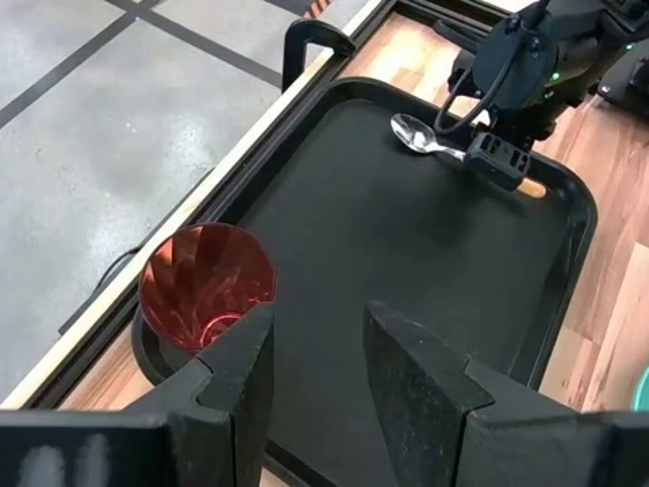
Pick the nearer of the spot at (195, 163) and the cup at (208, 286).
Answer: It's the cup at (208, 286).
How far does the camera sit from the spot at (52, 95)? Measure in feet.
Answer: Looks like 5ft.
Of the spot at (37, 177) and the spot at (568, 240), which lies nearer to the camera?
Answer: The spot at (568, 240) sits closer.
Of the spot at (73, 37) and the spot at (27, 360), which has the smaller depth?
Answer: Closer: the spot at (27, 360)
